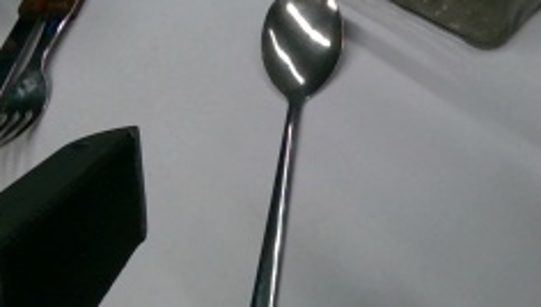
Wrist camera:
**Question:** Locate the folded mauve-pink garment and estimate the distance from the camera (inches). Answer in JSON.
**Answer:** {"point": null, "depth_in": null}

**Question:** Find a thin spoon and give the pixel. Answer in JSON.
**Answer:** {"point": [289, 131]}

